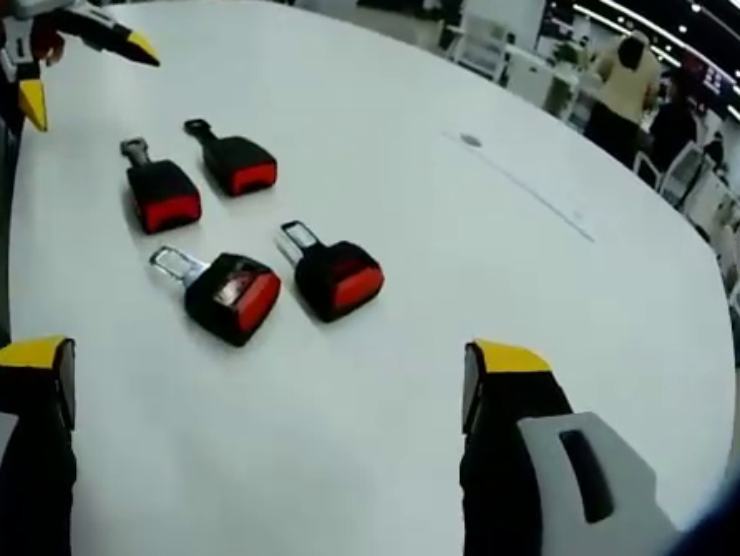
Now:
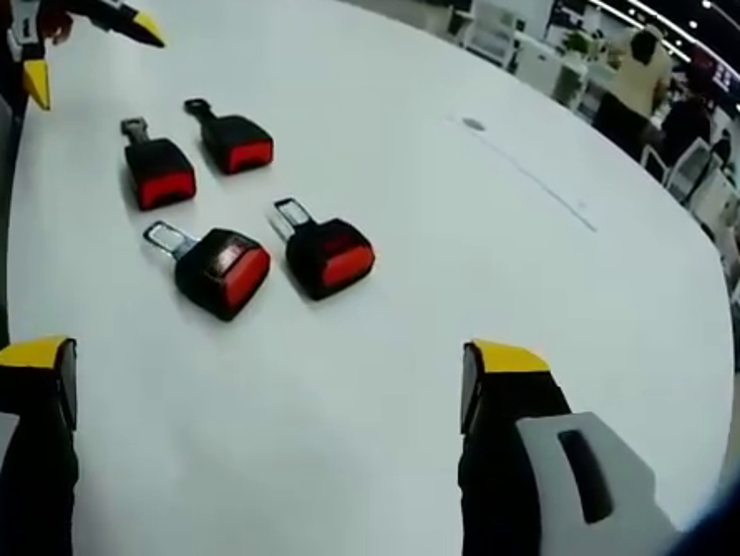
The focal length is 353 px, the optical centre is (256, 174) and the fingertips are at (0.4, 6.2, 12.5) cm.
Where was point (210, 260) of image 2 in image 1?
[220, 286]
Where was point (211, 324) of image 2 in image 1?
[222, 349]
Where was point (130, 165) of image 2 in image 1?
[132, 187]
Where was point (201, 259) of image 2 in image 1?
[211, 285]
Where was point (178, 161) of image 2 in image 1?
[182, 184]
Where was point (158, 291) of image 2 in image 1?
[165, 315]
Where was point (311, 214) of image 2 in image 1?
[318, 237]
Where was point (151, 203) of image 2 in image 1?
[156, 226]
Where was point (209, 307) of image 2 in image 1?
[221, 334]
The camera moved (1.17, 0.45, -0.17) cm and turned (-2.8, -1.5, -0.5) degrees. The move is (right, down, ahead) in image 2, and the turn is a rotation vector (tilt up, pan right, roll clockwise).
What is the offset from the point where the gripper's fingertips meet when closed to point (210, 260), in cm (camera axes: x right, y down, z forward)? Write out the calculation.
Match in image 1: (220, 286)
Lens distortion: small
Without the rotation = (220, 286) rotated by (2.8, 1.5, 0.5) degrees = (229, 267)
Shift in x = 229 - 210 = 19 px
Pixels from centre = 229 - 256 = -27 px
Depth = (focal length × move right - pixels from centre × move ahead) / shift = (353 × 1.17 - (-27) × (-0.17)) / 19 = (413.01 - 4.59) / 19 = 408.42 / 19 = 21.5 cm
Right of the camera ≈ -2.9 cm
Down from the camera ≈ 5.4 cm
Offset = (right, down, depth) - fingertips = (-2.9, 5.4, 21.5) - (0.4, 6.2, 12.5) = (-3.3, -0.8, 9.0) cm
Would closing now pinch that exact spot? no
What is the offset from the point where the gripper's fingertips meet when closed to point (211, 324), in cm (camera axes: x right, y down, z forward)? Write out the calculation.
Match in image 1: (222, 349)
Lens distortion: noticeable, but triangulation still works here
Without the rotation = (222, 349) rotated by (2.8, 1.5, 0.5) degrees = (231, 327)
Shift in x = 231 - 211 = 20 px
Pixels from centre = 231 - 256 = -25 px
Depth = (focal length × move right - pixels from centre × move ahead) / shift = (353 × 1.17 - (-25) × (-0.17)) / 20 = (413.01 - 4.25) / 20 = 408.76 / 20 = 20.4 cm
Right of the camera ≈ -2.8 cm
Down from the camera ≈ 9.3 cm
Offset = (right, down, depth) - fingertips = (-2.8, 9.3, 20.4) - (0.4, 6.2, 12.5) = (-3.2, 3.1, 7.9) cm
Would closing now pinch that exact spot? no
